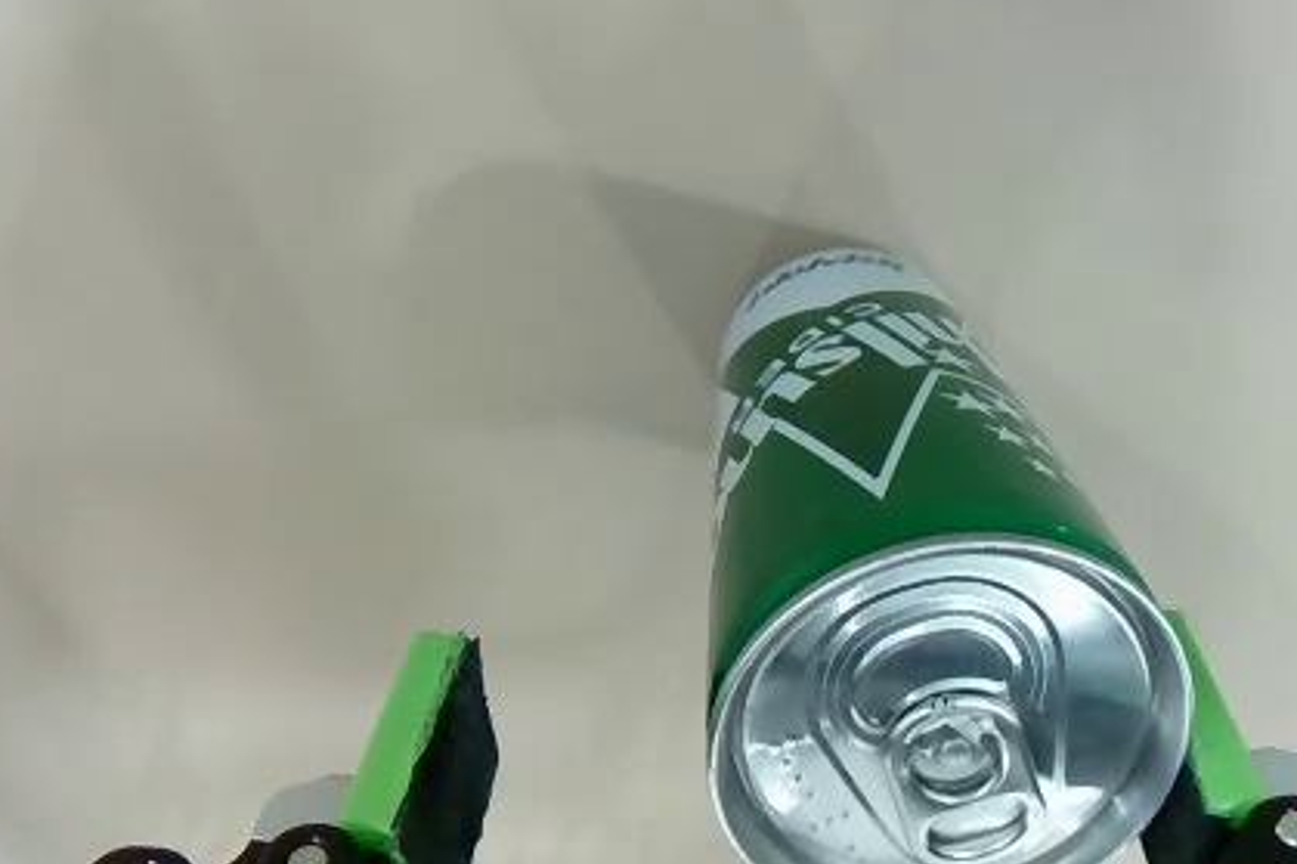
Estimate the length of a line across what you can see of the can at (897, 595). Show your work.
True size ≈ 4.7 cm
Opposite edges: (706, 731), (1067, 475)
Apparent size = √((1067 - 706)² + (731 - 475)²) = 443 px
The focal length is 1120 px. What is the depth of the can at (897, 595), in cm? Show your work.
Depth = focal length · true size / apparent size = 1120 · 4.7 / 443 = 11.9 cm
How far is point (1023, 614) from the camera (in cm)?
10.9
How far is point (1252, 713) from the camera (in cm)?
27.8
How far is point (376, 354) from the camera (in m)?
0.228
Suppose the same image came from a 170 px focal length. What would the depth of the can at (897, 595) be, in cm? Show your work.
Depth = focal length · true size / apparent size = 170 · 4.7 / 443 = 1.8 cm
